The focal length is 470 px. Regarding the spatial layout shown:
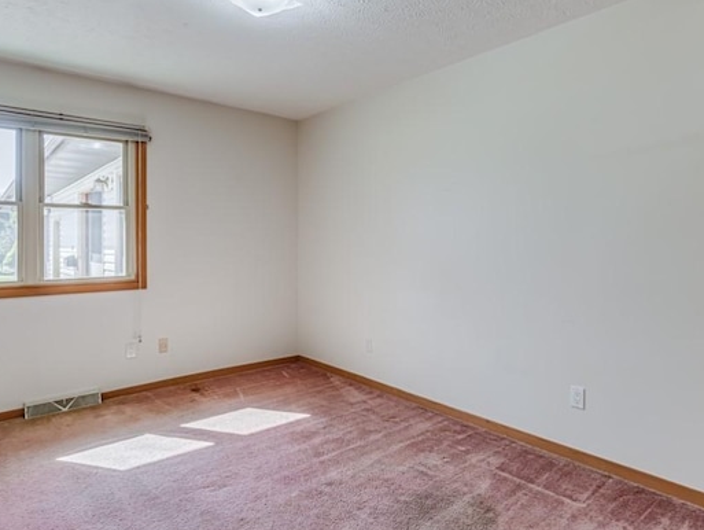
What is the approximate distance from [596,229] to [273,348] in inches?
124

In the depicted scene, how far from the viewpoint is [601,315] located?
256cm

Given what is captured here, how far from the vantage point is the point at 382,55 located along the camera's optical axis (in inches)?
120

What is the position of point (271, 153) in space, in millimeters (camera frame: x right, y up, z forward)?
(-794, 1103, 4546)

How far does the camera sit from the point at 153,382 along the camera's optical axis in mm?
3929

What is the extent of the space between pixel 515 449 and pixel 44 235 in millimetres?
3502

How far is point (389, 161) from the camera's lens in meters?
3.76

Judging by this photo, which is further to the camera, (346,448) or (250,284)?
(250,284)

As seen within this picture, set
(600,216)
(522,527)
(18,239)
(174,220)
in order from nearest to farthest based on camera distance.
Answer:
(522,527), (600,216), (18,239), (174,220)

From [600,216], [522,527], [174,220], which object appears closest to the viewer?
[522,527]

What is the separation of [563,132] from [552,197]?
37cm

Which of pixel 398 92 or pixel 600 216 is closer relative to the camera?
pixel 600 216

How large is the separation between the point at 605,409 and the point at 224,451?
2155mm

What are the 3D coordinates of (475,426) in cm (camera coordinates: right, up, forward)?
(82, -106, 318)

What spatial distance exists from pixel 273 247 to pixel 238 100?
4.64 feet

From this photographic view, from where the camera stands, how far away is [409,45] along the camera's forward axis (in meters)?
2.89

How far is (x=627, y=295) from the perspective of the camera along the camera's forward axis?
2448 mm

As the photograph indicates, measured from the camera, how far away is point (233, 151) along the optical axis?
4275 mm

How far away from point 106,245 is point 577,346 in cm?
345

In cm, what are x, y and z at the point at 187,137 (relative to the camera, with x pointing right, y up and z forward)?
(-142, 110, 398)

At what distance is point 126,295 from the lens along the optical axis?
12.4ft

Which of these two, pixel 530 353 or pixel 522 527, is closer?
pixel 522 527

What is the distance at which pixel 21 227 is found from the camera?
3.29 m
